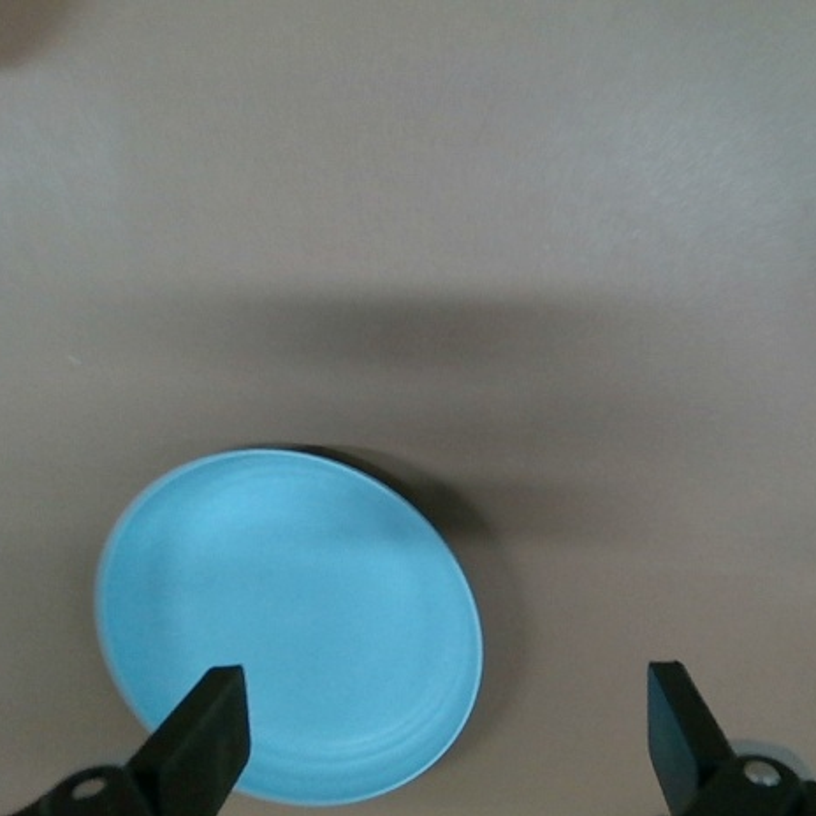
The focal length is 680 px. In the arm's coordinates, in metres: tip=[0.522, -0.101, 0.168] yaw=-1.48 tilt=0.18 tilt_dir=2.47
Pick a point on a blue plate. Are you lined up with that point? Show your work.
Blue plate: pixel (282, 563)
Spot straight below the gripper: (512, 464)
Gap right in the image ≈ -0.121 m
Gap up in the image ≈ -0.057 m
Image right, in the arm's axes = (cos(yaw), sin(yaw)) = (cos(-1.48), sin(-1.48)) = (0.091, -0.996)
Image up, in the arm's axes = (-sin(yaw), cos(yaw)) = (0.996, 0.091)
Move = gap right × image right + gap up × image up = -0.121 × (0.091, -0.996) + (-0.057) × (0.996, 0.091) = (-0.068, 0.115) m
Goal = tip + move = (0.522, -0.101) + (-0.068, 0.115) = (0.454, 0.014) m
Length of the move = √((-0.068)² + 0.115²) = 0.134 m
Lined up (within 0.02 m)? 0.134 ≥ 0.02, so no
